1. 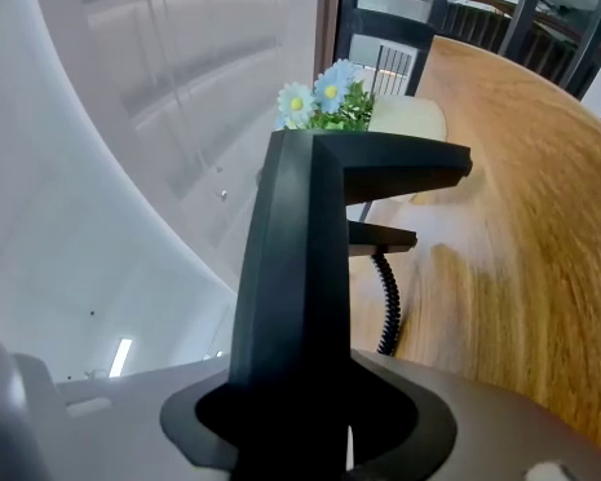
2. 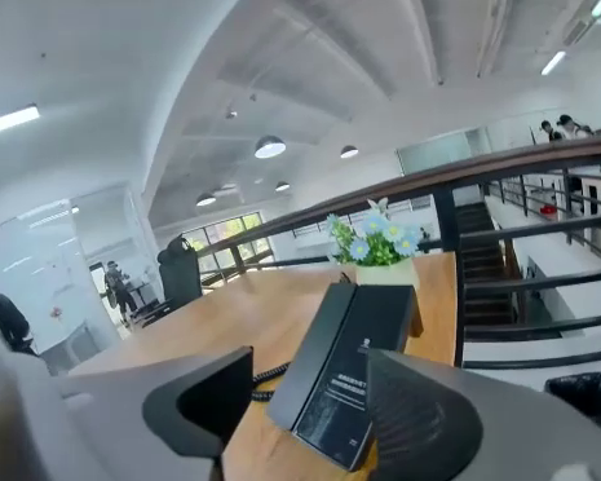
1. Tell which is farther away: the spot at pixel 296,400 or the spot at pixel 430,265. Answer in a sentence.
From the camera's viewpoint, the farther of the spot at pixel 296,400 and the spot at pixel 430,265 is the spot at pixel 430,265.
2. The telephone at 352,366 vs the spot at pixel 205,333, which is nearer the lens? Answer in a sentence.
Between the telephone at 352,366 and the spot at pixel 205,333, the one that comes first in depth is the telephone at 352,366.
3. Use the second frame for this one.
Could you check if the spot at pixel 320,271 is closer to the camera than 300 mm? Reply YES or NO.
NO
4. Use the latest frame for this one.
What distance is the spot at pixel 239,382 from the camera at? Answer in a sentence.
Along the camera's viewing axis, the spot at pixel 239,382 is 71 mm out.
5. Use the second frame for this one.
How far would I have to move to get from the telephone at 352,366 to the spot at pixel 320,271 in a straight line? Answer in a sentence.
The telephone at 352,366 and the spot at pixel 320,271 are 534 mm apart.
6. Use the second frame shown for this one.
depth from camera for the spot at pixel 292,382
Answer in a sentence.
The picture puts the spot at pixel 292,382 at a depth of 188 mm.
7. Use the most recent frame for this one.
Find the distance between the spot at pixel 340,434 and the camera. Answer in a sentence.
The estimated depth of the spot at pixel 340,434 from the camera is 122 mm.
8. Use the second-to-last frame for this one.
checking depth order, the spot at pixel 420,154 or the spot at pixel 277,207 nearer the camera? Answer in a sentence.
Depth-wise, of the spot at pixel 420,154 and the spot at pixel 277,207, the nearer is the spot at pixel 277,207.
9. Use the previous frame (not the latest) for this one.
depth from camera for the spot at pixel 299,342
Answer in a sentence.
The estimated depth of the spot at pixel 299,342 from the camera is 65 mm.
